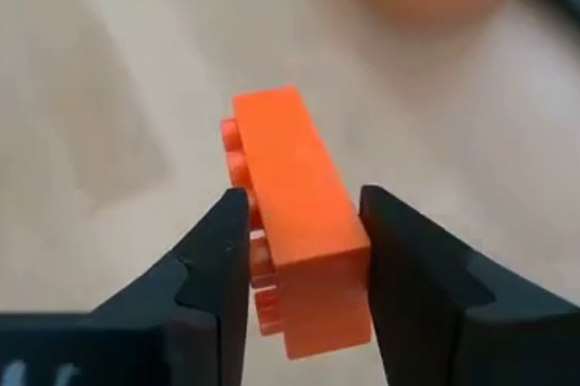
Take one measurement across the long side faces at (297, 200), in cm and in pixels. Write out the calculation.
True span ≈ 6.6 cm
Edges: (276, 89), (327, 350)
Span in the image = √((327 - 276)² + (350 - 89)²) = 266 px
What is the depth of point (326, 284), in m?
0.09
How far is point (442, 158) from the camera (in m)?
0.29
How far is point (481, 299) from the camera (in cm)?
6.1
